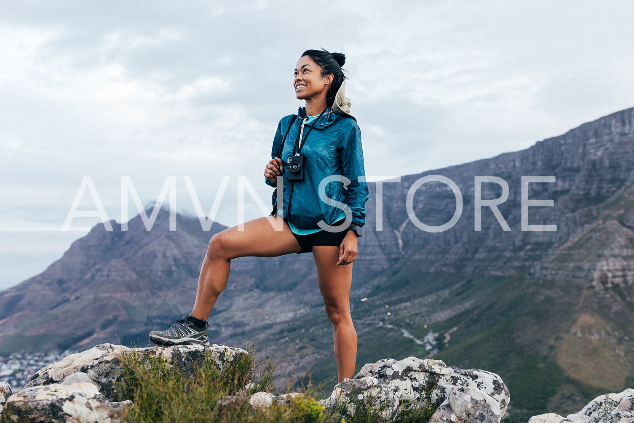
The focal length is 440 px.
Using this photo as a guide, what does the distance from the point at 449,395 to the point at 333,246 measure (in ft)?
5.15

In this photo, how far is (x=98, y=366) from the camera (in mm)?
3588

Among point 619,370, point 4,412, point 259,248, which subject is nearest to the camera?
point 4,412

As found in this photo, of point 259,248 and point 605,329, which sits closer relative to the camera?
point 259,248

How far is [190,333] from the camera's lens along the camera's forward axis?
13.2 feet

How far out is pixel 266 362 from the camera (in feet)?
13.4

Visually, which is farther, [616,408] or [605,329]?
[605,329]

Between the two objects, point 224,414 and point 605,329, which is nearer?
point 224,414

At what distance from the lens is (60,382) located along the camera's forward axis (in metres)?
3.55

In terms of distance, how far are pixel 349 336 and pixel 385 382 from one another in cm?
51

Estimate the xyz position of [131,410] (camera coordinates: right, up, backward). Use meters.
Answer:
(-1.14, -1.23, -2.74)

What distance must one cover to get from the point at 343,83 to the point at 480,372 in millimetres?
3143

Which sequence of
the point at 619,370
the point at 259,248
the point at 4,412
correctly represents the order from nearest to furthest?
the point at 4,412 → the point at 259,248 → the point at 619,370

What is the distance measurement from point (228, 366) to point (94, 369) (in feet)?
3.45

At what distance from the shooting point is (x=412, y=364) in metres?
4.29

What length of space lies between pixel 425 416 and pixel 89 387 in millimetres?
2570

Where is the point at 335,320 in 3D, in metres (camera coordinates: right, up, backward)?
(0.18, -1.04, -4.23)

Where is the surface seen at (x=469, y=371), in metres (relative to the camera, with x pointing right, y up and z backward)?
(1.50, -1.57, -4.37)

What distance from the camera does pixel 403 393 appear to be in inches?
154

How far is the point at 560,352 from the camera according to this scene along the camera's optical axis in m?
77.4

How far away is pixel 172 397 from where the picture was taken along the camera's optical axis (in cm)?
291

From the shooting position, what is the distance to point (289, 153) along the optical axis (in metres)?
4.23

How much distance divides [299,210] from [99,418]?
2.17 m
